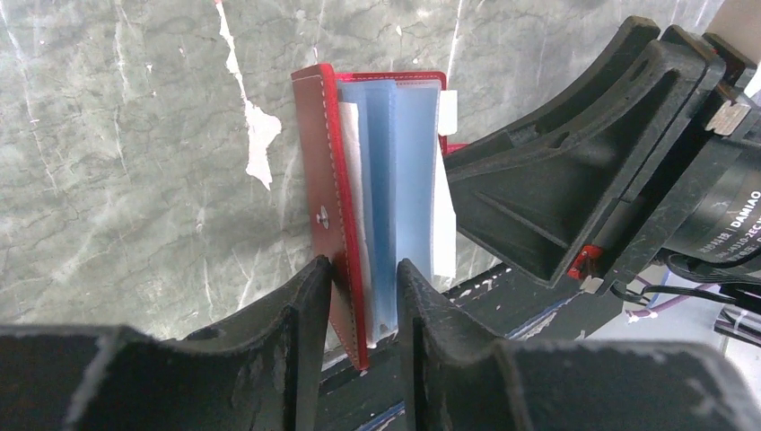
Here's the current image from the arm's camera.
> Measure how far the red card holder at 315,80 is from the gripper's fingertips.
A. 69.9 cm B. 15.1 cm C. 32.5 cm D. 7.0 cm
D
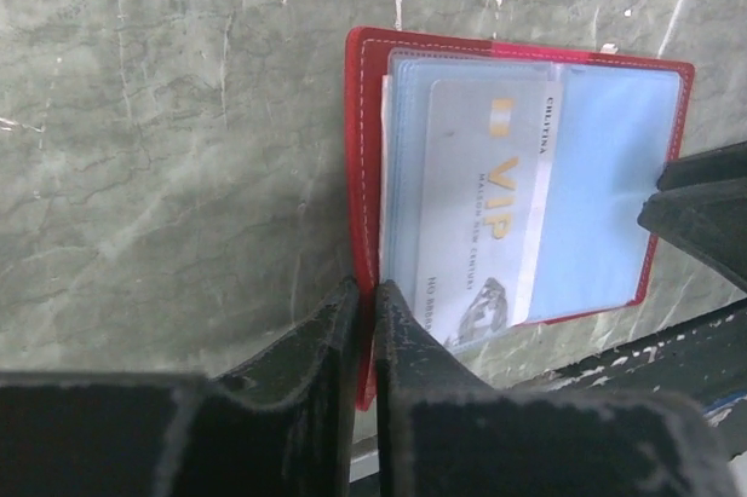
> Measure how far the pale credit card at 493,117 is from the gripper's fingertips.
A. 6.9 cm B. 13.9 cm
A
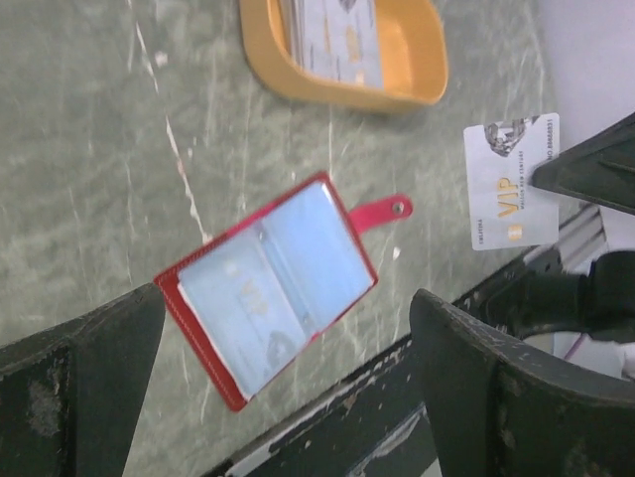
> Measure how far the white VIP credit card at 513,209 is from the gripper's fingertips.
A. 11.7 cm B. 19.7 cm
B
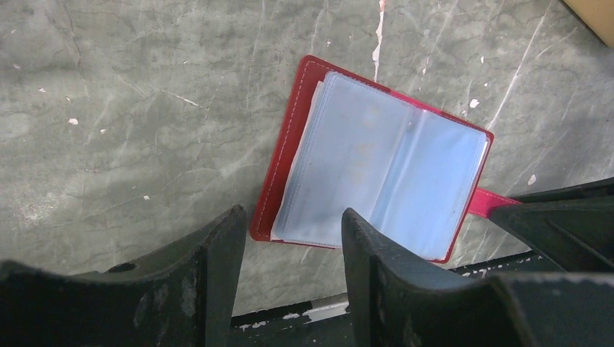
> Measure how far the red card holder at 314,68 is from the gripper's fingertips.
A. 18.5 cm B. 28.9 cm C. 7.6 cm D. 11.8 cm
C
